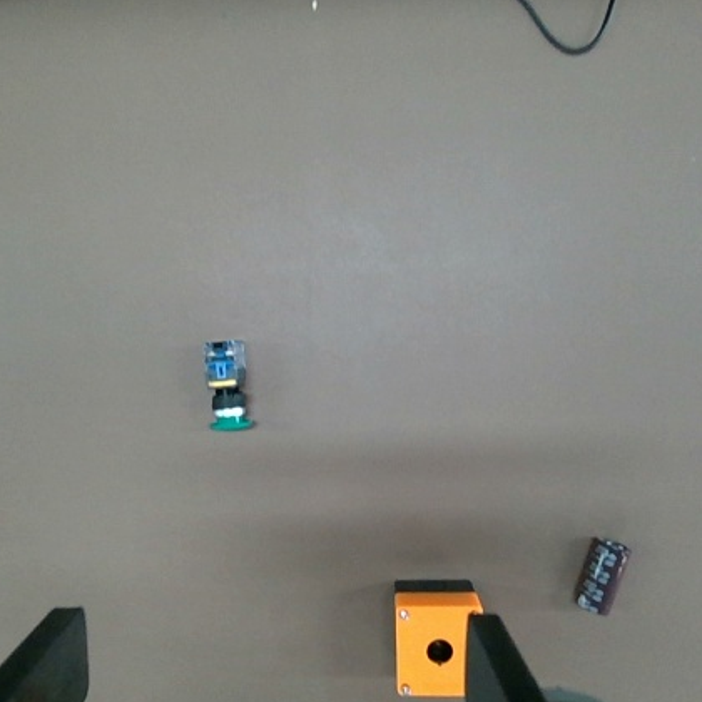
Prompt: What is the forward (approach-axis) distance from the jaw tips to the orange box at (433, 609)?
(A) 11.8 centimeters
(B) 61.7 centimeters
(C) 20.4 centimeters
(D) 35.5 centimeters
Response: (D)

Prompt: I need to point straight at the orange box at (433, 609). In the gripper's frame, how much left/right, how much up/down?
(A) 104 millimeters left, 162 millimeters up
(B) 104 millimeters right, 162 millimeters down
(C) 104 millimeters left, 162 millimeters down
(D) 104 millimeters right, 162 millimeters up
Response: (B)

